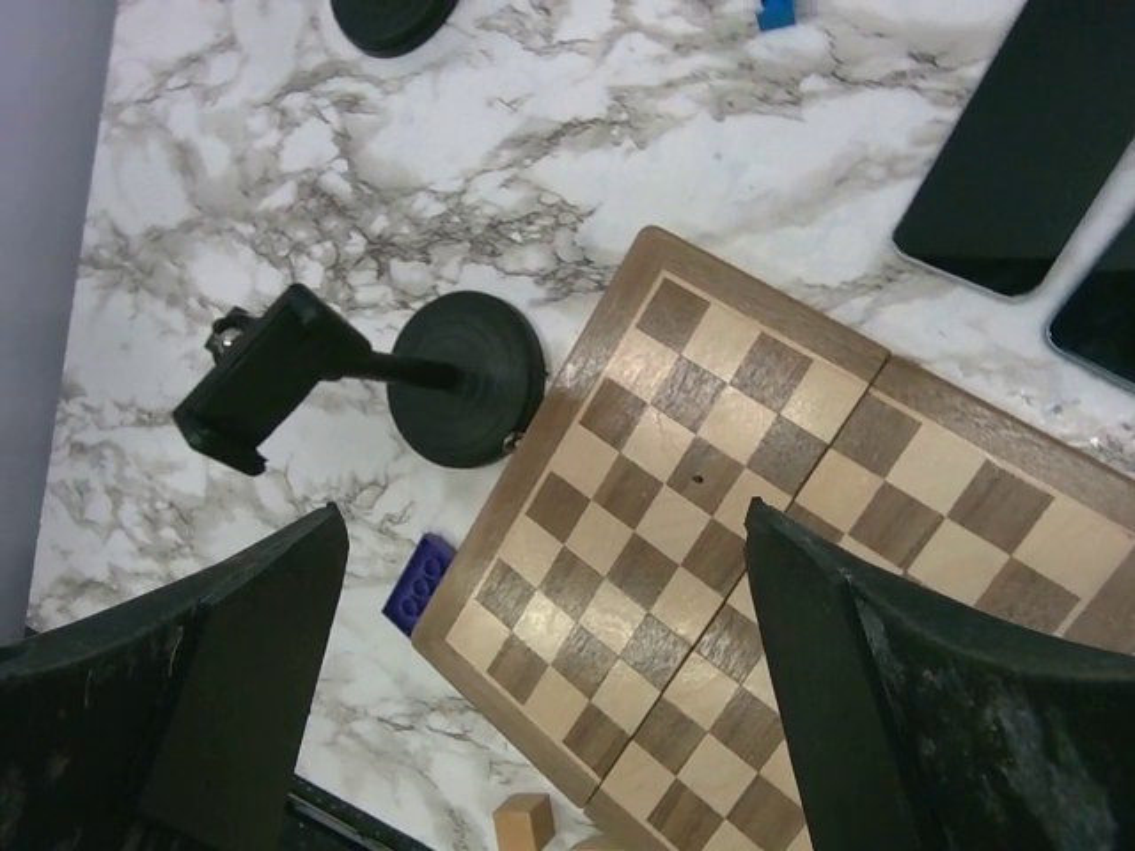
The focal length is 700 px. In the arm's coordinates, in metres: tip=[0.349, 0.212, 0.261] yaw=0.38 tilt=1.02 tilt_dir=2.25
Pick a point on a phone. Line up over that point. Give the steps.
Phone: at (1041, 133)
Spot straight below the gripper: (759, 500)
Gap right in the picture ≈ 0.134 m
Gap up in the picture ≈ 0.165 m
Picture right, in the arm's axes = (cos(yaw), sin(yaw)) = (cos(0.38), sin(0.38)) = (0.929, 0.371)
Picture up, in the arm's axes = (-sin(yaw), cos(yaw)) = (-0.371, 0.929)
Move = gap right · picture right + gap up · picture up = 0.134 · (0.929, 0.371) + 0.165 · (-0.371, 0.929) = (0.063, 0.203) m
Target = tip + move = (0.349, 0.212) + (0.063, 0.203) = (0.412, 0.415) m
Distance to move = √(0.063² + 0.203²) = 0.213 m
Lined up before the move (within 0.02 m)? 0.213 ≥ 0.02, so no
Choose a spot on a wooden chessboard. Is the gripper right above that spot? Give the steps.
Wooden chessboard: at (589, 619)
Spot straight below the gripper: (759, 500)
Gap right in the picture ≈ -0.089 m
Gap up in the picture ≈ -0.064 m
Picture right, in the arm's axes = (cos(yaw), sin(yaw)) = (cos(0.38), sin(0.38)) = (0.929, 0.371)
Picture up, in the arm's axes = (-sin(yaw), cos(yaw)) = (-0.371, 0.929)
Move = gap right · picture right + gap up · picture up = -0.089 · (0.929, 0.371) + (-0.064) · (-0.371, 0.929) = (-0.059, -0.092) m
Target = tip + move = (0.349, 0.212) + (-0.059, -0.092) = (0.290, 0.120) m
Distance to move = √((-0.059)² + (-0.092)²) = 0.109 m
Lined up (within 0.02 m)? 0.109 ≥ 0.02, so no
